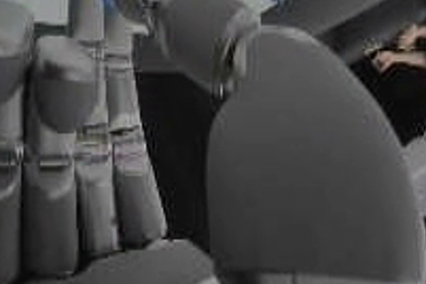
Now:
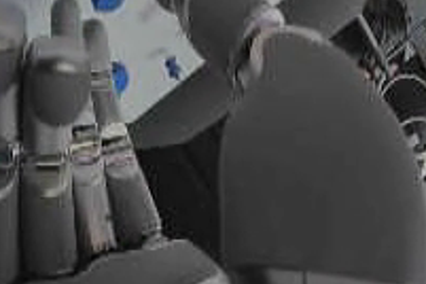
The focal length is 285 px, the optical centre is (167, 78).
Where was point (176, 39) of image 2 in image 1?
out of view
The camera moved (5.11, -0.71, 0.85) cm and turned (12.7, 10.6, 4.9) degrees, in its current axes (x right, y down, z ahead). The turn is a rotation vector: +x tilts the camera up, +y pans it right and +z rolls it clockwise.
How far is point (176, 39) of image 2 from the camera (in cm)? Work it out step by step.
Match in image 1: out of view, so can't triangulate
Estimated depth ≈ 29.4 cm
